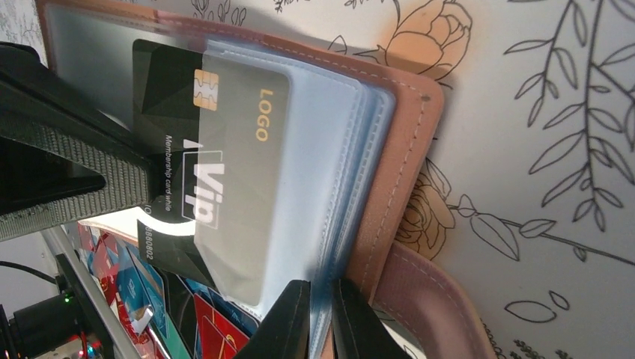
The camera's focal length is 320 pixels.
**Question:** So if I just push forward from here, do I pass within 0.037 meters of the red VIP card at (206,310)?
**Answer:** nope

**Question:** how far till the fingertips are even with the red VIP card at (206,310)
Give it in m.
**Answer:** 0.047 meters

